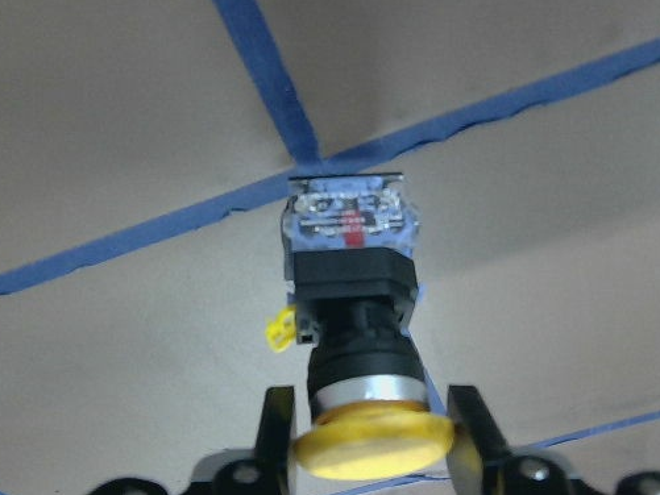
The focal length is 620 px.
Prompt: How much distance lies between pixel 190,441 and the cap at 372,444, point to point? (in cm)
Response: 19.9

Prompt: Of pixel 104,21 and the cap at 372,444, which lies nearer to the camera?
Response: cap at 372,444

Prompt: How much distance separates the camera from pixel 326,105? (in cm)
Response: 18.3

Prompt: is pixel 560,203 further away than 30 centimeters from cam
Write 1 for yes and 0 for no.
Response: 0

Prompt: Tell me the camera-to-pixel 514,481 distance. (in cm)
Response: 10.5

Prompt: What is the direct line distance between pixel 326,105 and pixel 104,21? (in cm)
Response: 6.4

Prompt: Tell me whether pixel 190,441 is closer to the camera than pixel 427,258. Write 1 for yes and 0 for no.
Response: 0

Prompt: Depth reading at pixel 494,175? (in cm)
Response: 20.6

